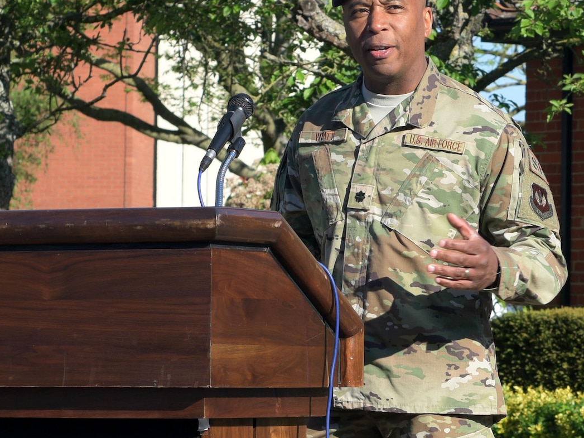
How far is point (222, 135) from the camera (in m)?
6.055
